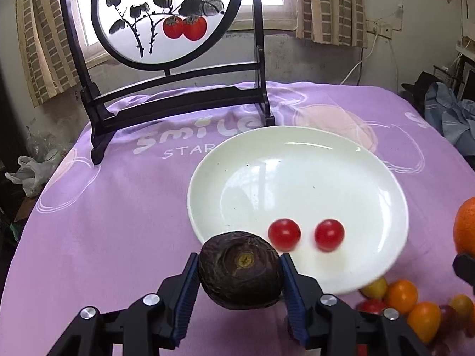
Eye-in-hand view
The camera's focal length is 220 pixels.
width of the dark wrinkled fruit at x=239, y=265: 0.041 m
